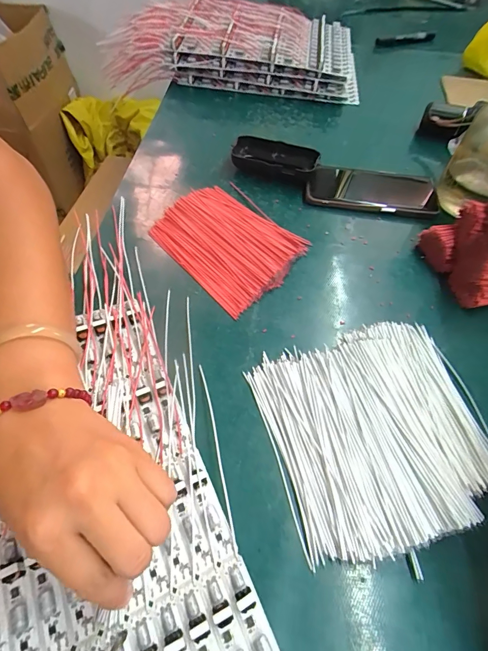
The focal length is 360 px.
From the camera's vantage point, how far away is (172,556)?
231 mm

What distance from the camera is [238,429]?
283 millimetres

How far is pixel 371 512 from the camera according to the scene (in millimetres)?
242

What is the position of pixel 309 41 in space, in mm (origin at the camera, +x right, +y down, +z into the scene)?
(107, -460, 581)

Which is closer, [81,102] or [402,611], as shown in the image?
[402,611]

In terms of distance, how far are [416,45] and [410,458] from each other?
0.769 metres

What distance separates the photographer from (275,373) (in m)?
0.302

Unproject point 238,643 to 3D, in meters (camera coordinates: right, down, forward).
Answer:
(-0.003, 0.187, 0.210)

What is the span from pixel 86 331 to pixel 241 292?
14.5cm

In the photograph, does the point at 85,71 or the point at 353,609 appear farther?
the point at 85,71

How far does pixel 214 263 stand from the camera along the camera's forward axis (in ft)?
1.213

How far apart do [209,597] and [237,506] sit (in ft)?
0.177

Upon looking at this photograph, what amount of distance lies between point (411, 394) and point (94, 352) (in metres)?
0.264

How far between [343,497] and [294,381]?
92 millimetres

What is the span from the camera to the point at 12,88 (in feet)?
3.296

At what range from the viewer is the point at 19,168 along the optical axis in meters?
0.304

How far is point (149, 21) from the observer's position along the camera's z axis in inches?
22.25

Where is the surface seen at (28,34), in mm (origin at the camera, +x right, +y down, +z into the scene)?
(-637, -859, 1056)

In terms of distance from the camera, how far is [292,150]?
0.455 meters

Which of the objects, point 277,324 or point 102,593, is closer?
point 102,593

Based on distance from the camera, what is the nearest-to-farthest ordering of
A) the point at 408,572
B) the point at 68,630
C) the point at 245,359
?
1. the point at 68,630
2. the point at 408,572
3. the point at 245,359

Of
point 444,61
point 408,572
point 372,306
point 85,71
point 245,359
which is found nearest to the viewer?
point 408,572

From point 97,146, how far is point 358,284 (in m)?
1.261
